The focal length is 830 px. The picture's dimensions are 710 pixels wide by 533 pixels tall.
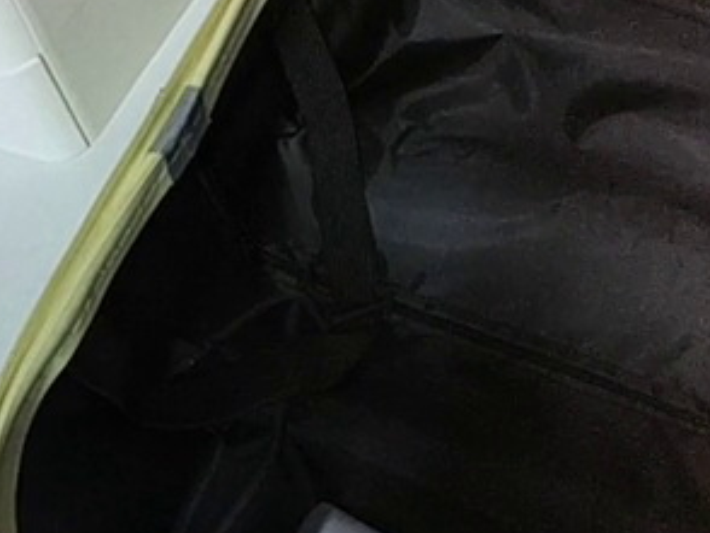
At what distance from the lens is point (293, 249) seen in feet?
1.221

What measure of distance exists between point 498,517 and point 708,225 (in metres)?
0.168

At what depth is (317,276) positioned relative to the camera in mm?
369

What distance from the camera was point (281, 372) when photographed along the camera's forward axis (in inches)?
13.11

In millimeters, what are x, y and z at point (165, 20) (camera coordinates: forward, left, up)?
(450, 104, 141)

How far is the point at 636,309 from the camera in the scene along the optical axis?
35.7 cm

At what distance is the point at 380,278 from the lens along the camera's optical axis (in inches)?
14.63

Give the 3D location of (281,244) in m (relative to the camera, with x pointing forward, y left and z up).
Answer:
(0.372, 0.033, 0.010)

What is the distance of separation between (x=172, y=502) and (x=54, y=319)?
4.05 inches

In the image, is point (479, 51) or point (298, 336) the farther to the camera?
point (479, 51)

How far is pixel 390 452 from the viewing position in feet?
1.078

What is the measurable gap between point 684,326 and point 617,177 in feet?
0.253

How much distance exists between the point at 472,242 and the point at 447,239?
11mm

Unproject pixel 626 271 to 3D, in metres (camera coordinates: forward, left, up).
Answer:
(0.363, -0.123, -0.001)

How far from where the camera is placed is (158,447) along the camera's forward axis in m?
0.306

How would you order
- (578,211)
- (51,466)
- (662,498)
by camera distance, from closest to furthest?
(51,466)
(662,498)
(578,211)

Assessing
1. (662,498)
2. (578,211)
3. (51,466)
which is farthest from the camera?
(578,211)

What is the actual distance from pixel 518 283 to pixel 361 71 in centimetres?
13.1

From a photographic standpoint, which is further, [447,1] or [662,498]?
[447,1]

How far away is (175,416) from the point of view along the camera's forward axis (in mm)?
309

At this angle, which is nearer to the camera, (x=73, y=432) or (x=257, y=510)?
(x=73, y=432)

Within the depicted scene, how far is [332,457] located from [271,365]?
44 mm

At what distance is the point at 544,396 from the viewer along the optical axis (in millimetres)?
344
